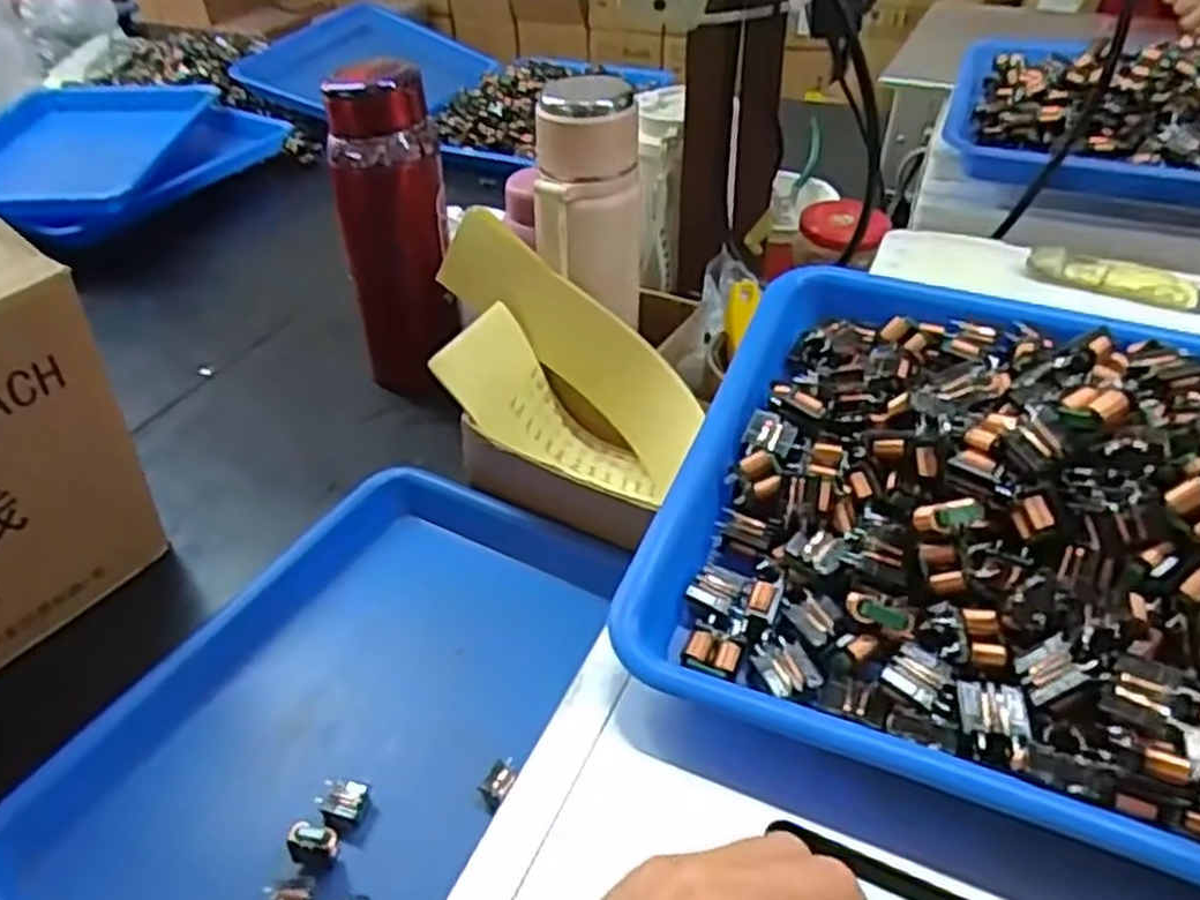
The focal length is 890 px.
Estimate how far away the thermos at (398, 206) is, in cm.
66.7
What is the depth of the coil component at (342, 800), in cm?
43.9
